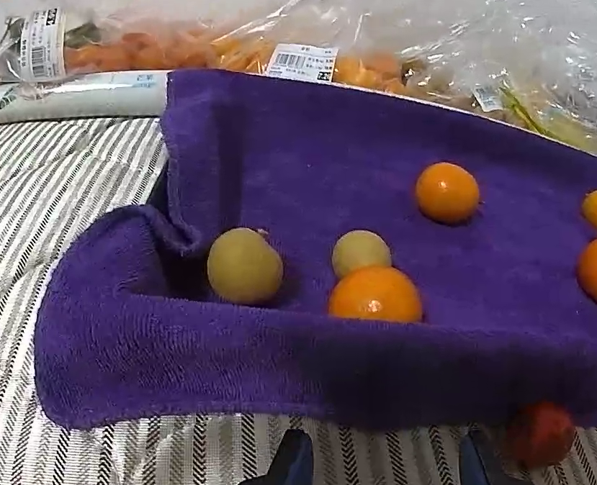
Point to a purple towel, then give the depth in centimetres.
<322, 175>, 24.9 cm
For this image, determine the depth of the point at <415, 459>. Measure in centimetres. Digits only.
12.7
